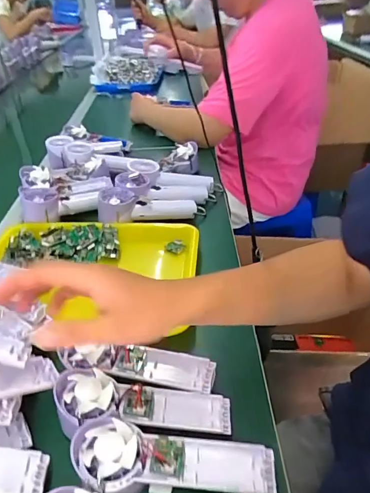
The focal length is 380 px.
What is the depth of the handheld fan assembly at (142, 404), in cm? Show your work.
Opposite edges: (54, 403), (229, 400)
Physical size: about 18.0 cm
Size in the image = sqrt((229 - 54)^2 + (403 - 400)^2) = 175 px
Distance from the camera = focal length * physical size / size in the image = 380 * 18.0 / 175 = 39.1 cm
